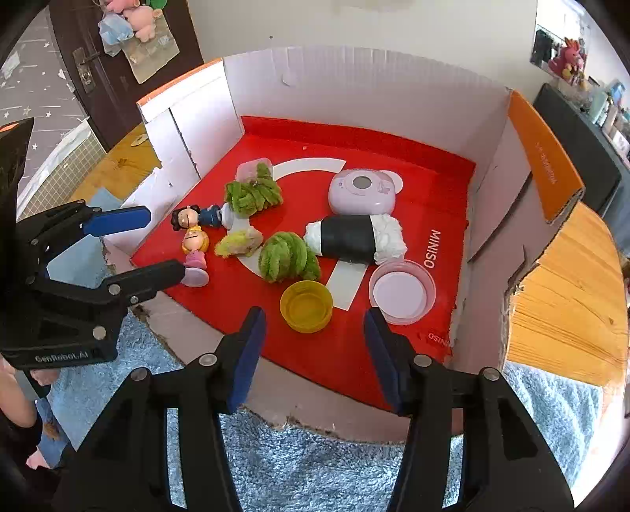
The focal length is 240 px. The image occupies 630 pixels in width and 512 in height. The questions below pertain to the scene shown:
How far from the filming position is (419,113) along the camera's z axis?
0.541 feet

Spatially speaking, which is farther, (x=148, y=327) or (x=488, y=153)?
(x=488, y=153)

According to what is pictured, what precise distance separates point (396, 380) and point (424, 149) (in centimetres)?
19.4

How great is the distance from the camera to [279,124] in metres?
0.235

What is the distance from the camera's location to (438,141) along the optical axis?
6.87 inches

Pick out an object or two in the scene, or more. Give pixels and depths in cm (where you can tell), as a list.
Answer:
- white cardboard box [354, 79]: 16.8 cm
- pink shallow dish [402, 294]: 13.8 cm
- blue fuzzy cloth [315, 465]
- lilac round case [362, 191]: 16.7 cm
- black-and-white roll [356, 236]: 15.3 cm
- yellow cup [306, 306]: 13.9 cm

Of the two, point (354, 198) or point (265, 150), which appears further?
point (265, 150)

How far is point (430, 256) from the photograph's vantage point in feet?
0.518

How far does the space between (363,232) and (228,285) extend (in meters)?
0.098

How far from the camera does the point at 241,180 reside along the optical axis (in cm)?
19.1

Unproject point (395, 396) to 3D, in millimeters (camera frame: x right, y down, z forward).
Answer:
(26, 46, 65)

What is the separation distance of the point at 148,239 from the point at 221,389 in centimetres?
18.9

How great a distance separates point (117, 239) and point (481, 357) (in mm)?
271

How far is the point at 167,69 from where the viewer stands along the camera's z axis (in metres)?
0.880

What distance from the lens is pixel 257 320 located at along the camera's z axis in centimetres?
10.2

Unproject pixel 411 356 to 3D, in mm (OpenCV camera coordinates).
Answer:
(35, 38, 77)

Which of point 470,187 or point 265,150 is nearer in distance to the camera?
point 470,187

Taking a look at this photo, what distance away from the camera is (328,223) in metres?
0.160
